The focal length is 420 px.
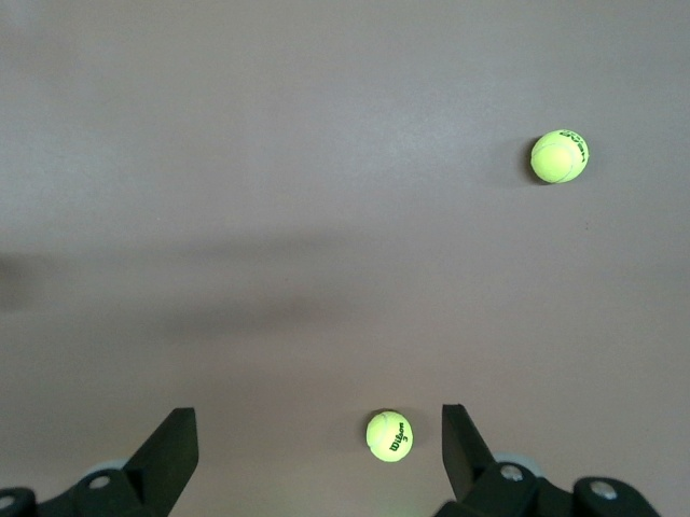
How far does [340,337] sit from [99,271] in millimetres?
366

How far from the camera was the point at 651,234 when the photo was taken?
0.589 meters

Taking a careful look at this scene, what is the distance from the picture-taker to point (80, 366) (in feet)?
2.087

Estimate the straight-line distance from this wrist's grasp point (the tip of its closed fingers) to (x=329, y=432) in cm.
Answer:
53.5

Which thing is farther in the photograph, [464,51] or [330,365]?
[330,365]

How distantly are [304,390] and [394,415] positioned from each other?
14.0cm

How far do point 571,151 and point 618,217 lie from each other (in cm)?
15.0

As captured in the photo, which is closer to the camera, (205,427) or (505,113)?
(505,113)

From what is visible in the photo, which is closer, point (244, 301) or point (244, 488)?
point (244, 301)

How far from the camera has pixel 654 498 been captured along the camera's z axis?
67.4cm

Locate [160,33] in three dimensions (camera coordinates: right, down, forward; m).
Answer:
(-0.246, -0.298, 0.543)

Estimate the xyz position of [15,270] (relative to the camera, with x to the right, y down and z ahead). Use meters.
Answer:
(-0.487, 0.016, 0.607)

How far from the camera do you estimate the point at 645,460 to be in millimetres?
660

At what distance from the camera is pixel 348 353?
2.063 feet

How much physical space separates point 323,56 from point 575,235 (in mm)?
427

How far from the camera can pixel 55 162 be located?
0.576m

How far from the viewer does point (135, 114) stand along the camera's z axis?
1.848ft

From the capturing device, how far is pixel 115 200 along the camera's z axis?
58.7cm

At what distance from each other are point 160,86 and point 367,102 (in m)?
0.279

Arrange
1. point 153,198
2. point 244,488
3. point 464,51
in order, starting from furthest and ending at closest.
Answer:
point 244,488 > point 153,198 > point 464,51

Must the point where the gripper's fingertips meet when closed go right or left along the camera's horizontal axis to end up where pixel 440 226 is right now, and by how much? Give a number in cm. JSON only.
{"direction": "right", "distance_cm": 14.2}

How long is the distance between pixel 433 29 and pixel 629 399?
24.31 inches

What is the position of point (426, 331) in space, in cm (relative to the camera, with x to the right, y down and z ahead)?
(11.7, 10.6, 62.1)

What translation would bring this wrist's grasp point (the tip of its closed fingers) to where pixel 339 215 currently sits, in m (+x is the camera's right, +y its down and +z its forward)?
(-0.001, -0.122, 0.424)

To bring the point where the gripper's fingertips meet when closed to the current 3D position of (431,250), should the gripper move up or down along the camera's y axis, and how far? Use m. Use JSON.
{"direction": "up", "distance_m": 0.074}

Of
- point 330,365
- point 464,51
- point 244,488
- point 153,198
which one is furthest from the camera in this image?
point 244,488

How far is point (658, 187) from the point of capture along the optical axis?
22.68 inches
